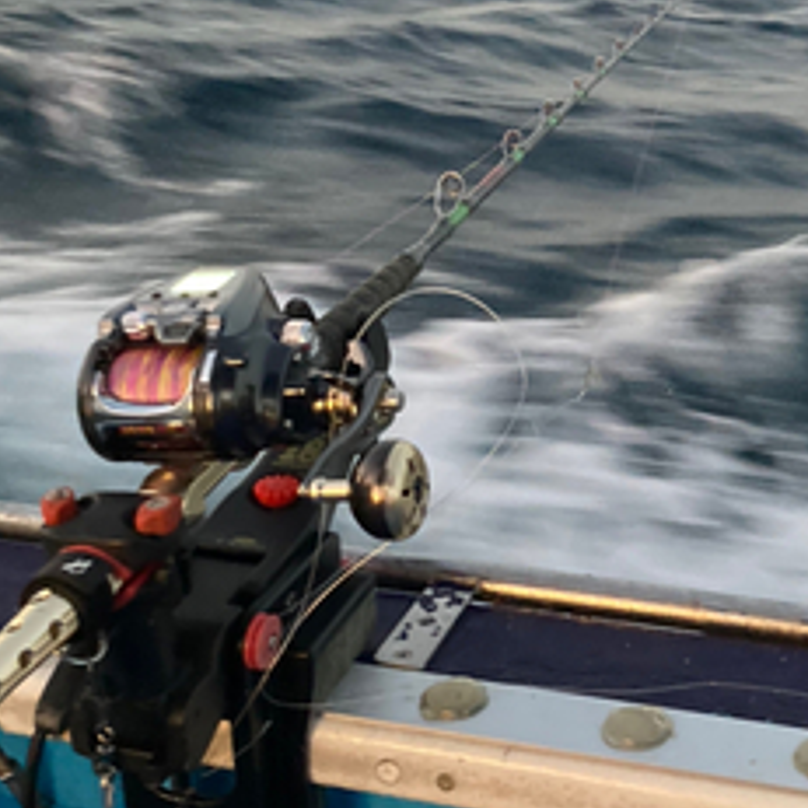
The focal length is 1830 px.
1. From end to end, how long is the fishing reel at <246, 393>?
0.180 m
